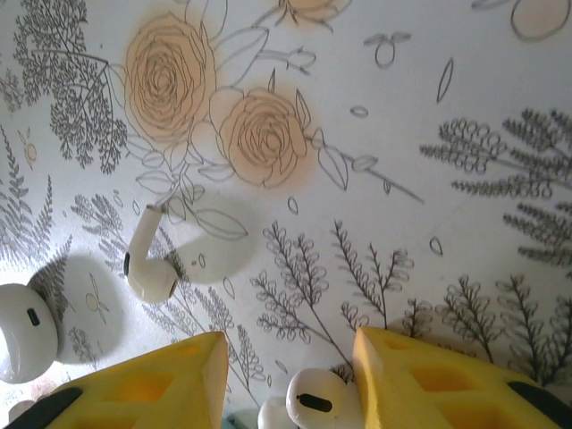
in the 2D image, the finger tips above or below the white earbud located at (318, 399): above
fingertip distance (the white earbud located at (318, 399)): 0.016 m
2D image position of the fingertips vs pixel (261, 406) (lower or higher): higher
